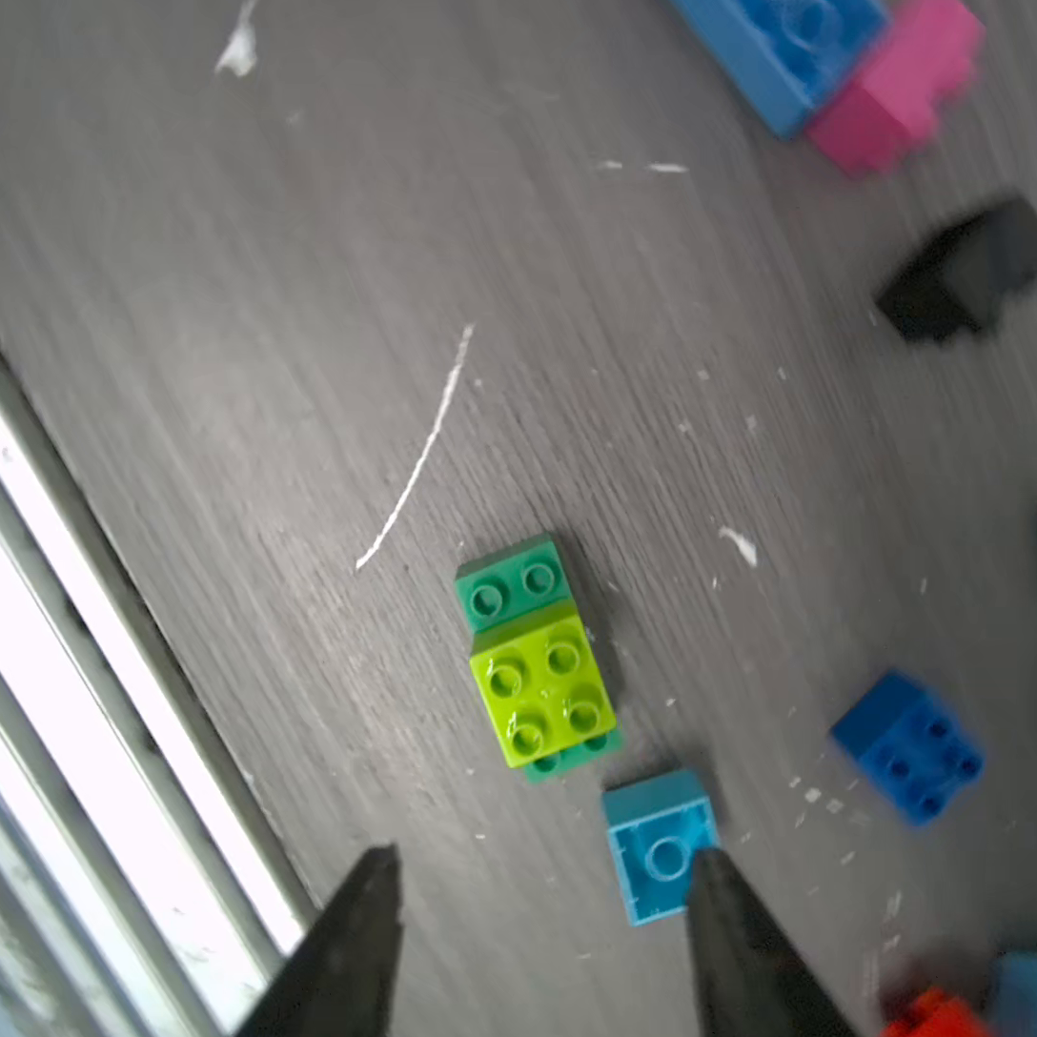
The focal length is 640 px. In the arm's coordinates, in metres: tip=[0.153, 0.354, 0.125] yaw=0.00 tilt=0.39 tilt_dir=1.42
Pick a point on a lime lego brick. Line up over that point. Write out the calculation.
Lime lego brick: pixel (536, 672)
Spot straight below the gripper: (543, 693)
Gap right in the picture ≈ -0.002 m
Gap up in the picture ≈ 0.005 m
Picture right, in the arm's axes = (cos(yaw), sin(yaw)) = (cos(0.00), sin(0.00)) = (1.000, 0.000)
Picture up, in the arm's axes = (-sin(yaw), cos(yaw)) = (0.000, 1.000)
Move = gap right × picture right + gap up × picture up = -0.002 × (1.000, 0.000) + 0.005 × (0.000, 1.000) = (-0.002, 0.005) m
New position = tip + move = (0.153, 0.354) + (-0.002, 0.005) = (0.151, 0.359) m
Distance to move = √((-0.002)² + 0.005²) = 0.005 m
Lined up before moving (within 0.02 m)? 0.005 < 0.02, so yes
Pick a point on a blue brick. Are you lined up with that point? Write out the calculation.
Blue brick: pixel (898, 732)
Spot straight below the gripper: (543, 693)
Gap right in the picture ≈ 0.113 m
Gap up in the picture ≈ -0.021 m
Picture right, in the arm's axes = (cos(yaw), sin(yaw)) = (cos(0.00), sin(0.00)) = (1.000, 0.000)
Picture up, in the arm's axes = (-sin(yaw), cos(yaw)) = (0.000, 1.000)
Move = gap right × picture right + gap up × picture up = 0.113 × (1.000, 0.000) + (-0.021) × (0.000, 1.000) = (0.113, -0.021) m
New position = tip + move = (0.153, 0.354) + (0.113, -0.021) = (0.266, 0.333) m
Distance to move = √(0.113² + (-0.021)²) = 0.115 m
Lined up (within 0.02 m)? 0.115 ≥ 0.02, so no
